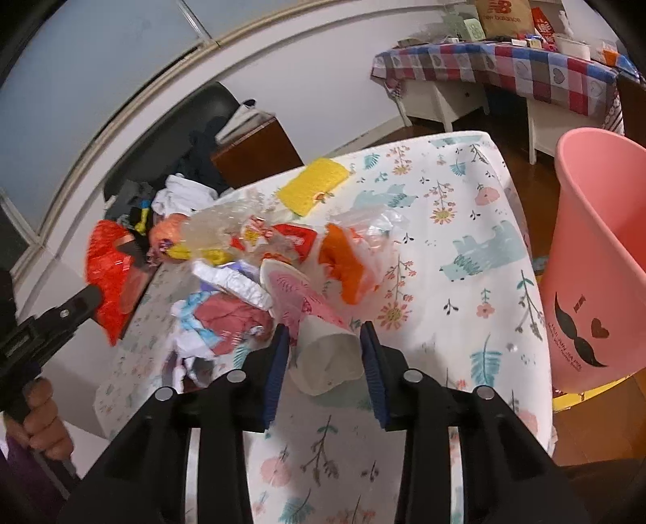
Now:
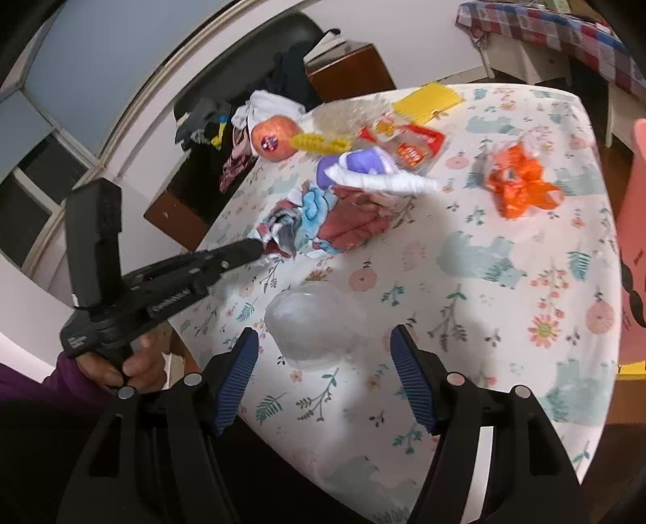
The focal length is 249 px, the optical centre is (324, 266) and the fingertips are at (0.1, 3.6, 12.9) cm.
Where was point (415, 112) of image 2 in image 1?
[295, 201]
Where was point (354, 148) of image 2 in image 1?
[226, 259]
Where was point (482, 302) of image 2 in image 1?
[355, 435]
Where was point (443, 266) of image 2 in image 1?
[312, 395]
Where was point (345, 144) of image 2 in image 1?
[218, 255]
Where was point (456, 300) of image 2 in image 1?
[327, 434]
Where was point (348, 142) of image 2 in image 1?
[220, 253]
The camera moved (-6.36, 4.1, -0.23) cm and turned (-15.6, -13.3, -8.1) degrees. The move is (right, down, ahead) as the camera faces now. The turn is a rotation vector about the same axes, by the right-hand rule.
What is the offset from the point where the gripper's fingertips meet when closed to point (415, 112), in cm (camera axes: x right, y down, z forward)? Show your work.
Same point in image 1: (295, 201)
Lens distortion: too large to triangulate
Estimated depth: about 24.0 cm
Right of the camera: about 10.9 cm
Down from the camera: about -18.3 cm
From the fingertips = (right, down, depth) - fingertips = (10.9, -18.3, 24.0) - (0.1, 3.6, 12.9) = (10.8, -21.9, 11.1) cm
Between the fingers? no
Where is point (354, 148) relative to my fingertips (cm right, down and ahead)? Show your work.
Same point in image 1: (226, 259)
Lens distortion: too large to triangulate
Estimated depth: about 22.7 cm
Right of the camera: about 3.0 cm
Down from the camera: about -11.8 cm
From the fingertips = (right, down, depth) - fingertips = (3.0, -11.8, 22.7) - (0.1, 3.6, 12.9) = (2.9, -15.4, 9.8) cm
Between the fingers? no
